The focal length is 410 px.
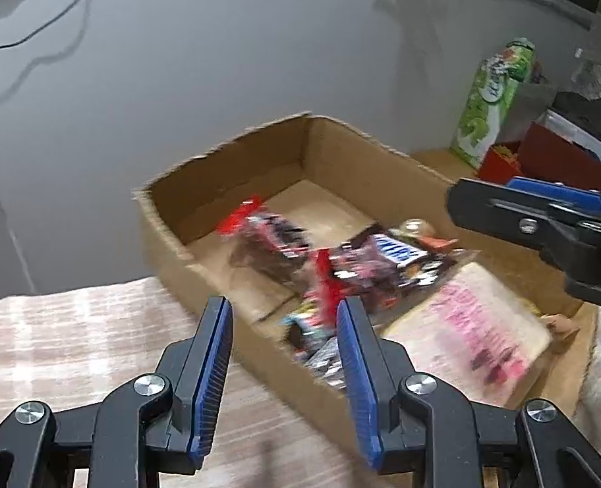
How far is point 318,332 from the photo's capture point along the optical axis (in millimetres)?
201

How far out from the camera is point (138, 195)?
0.21 m

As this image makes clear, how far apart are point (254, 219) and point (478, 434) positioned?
0.655 feet

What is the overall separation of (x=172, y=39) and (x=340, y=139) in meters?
0.35

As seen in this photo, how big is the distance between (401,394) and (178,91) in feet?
1.92

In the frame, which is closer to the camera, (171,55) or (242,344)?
(242,344)

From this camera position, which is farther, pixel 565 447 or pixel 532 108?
pixel 532 108

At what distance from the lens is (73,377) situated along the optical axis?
0.638ft

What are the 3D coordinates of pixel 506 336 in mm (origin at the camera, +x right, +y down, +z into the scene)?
(118, 56, 209)

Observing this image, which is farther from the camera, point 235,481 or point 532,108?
point 532,108

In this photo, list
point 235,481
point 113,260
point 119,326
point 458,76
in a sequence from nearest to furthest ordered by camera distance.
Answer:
point 235,481
point 119,326
point 113,260
point 458,76

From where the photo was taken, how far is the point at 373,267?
0.721 feet

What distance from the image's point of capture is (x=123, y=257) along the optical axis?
0.74m

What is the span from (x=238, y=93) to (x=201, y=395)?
1.968ft

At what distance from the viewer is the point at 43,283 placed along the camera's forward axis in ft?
2.26

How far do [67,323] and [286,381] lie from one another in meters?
0.14

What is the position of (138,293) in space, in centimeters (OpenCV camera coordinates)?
(-10.4, 3.3, 24.6)

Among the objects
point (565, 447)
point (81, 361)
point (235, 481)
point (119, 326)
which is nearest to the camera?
point (565, 447)

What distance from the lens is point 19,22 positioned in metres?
0.38

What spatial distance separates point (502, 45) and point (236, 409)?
36.45 inches

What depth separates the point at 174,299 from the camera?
9.73 inches

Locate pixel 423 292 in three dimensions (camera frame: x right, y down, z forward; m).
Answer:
(0.070, 0.029, 0.223)

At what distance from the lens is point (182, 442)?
7.0cm
